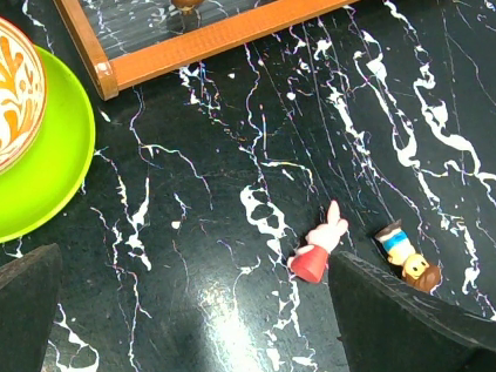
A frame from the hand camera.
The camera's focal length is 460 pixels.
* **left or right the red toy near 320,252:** right
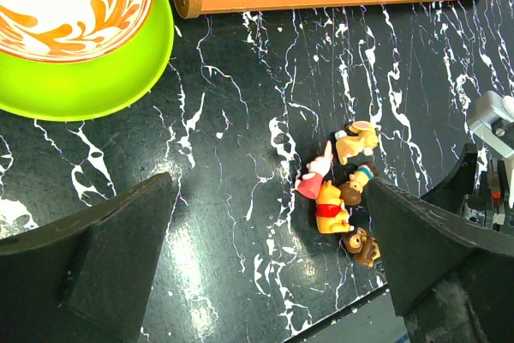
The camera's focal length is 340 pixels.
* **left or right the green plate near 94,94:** left
